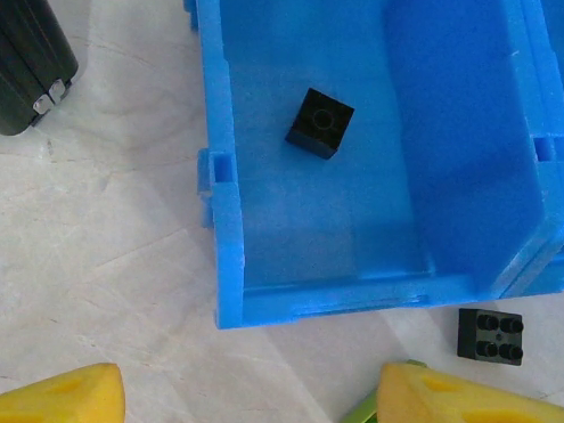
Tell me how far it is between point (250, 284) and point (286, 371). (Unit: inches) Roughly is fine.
~2 in

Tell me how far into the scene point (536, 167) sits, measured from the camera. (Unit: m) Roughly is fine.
~0.20 m

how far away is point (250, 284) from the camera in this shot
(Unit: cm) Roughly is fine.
~28 cm

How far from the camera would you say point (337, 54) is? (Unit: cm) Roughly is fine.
~32 cm

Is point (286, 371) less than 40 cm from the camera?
Yep

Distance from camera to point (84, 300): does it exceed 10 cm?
Yep

